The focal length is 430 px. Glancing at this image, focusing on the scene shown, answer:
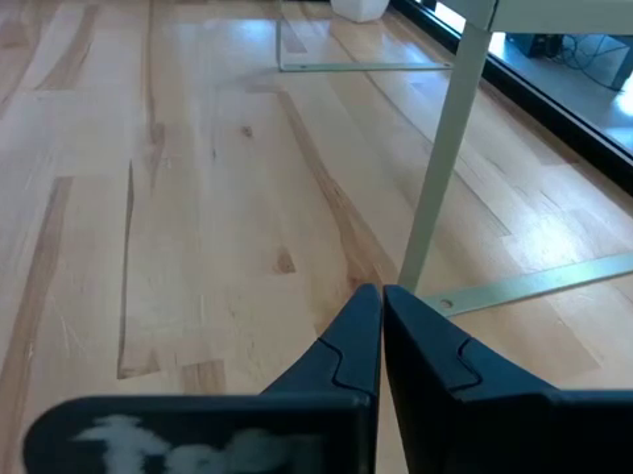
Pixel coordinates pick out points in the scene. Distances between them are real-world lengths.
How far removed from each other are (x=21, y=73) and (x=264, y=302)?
0.337m

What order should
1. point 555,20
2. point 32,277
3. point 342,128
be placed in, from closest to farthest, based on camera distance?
point 555,20 < point 32,277 < point 342,128

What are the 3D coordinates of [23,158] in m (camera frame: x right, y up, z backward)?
(-0.195, 0.053, -0.298)

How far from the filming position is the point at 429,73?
471 mm

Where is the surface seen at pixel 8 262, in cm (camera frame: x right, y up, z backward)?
(-15.8, -1.3, -23.0)

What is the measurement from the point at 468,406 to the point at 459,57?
0.128 m

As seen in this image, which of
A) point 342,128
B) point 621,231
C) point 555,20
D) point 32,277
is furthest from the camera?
point 342,128

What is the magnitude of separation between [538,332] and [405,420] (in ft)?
0.545

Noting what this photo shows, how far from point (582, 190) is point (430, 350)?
0.316 metres

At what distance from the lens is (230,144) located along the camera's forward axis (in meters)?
0.331

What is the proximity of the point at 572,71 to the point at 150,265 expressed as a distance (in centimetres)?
337.4

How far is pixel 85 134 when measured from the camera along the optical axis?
1.065ft

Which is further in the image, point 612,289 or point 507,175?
point 507,175

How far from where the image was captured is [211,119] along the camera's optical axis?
35.6 cm

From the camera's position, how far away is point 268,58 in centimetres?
45.9

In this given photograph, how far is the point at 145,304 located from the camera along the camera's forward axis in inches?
8.51

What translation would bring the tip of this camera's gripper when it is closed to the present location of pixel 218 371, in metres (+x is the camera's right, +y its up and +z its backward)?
(-0.061, -0.041, -0.083)

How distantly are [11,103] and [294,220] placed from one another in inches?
10.18

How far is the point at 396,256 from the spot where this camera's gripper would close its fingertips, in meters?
0.147

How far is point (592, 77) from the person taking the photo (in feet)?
9.044

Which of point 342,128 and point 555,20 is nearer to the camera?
point 555,20

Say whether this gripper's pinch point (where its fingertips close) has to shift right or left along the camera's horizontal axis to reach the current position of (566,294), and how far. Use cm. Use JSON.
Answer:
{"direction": "right", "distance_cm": 12.7}

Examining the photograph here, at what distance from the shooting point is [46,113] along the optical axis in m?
0.342

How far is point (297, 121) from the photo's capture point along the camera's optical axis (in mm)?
364

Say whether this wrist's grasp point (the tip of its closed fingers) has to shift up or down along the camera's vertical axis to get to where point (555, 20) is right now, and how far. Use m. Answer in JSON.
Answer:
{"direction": "up", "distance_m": 0.090}

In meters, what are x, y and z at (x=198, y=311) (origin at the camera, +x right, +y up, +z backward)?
(-0.058, -0.037, -0.215)

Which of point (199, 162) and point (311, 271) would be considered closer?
point (311, 271)
